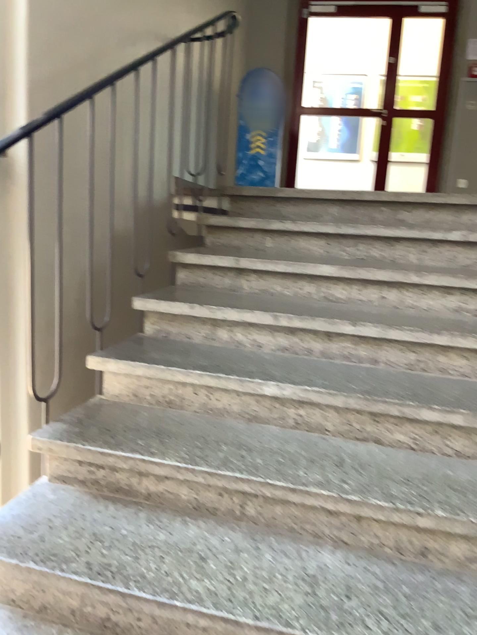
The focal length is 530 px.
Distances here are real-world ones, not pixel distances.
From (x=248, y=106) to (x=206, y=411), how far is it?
3.50 m

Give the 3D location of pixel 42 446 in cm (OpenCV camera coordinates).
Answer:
(-58, 41, 159)

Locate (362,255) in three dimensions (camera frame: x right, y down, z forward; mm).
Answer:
(552, -243, 2350)

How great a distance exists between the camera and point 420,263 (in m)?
2.28

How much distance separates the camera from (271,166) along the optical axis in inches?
186

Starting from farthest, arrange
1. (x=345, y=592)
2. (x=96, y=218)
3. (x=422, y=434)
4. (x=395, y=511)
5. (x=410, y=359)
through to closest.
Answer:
(x=96, y=218)
(x=410, y=359)
(x=422, y=434)
(x=395, y=511)
(x=345, y=592)

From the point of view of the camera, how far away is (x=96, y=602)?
1.23 m

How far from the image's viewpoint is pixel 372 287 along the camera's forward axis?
2146mm

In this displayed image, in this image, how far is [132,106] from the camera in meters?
2.76

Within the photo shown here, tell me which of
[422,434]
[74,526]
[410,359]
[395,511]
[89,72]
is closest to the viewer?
[395,511]

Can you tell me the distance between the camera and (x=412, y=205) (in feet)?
8.52

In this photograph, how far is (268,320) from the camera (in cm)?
196

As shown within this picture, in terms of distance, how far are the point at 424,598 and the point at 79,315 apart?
5.32 ft

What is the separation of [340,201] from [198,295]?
0.97 m

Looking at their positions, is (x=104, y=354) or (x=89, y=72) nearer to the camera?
(x=104, y=354)

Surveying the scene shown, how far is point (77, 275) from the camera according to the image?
2.14 metres

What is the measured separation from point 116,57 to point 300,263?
1339 millimetres

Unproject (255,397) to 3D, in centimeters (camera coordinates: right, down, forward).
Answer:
(6, 28, 170)

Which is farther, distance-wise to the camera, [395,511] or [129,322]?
[129,322]

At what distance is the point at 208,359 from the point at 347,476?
0.63 m

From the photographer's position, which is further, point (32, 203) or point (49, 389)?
point (49, 389)

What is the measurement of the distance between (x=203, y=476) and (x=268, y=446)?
225 mm

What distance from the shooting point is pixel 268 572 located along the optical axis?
49.3 inches
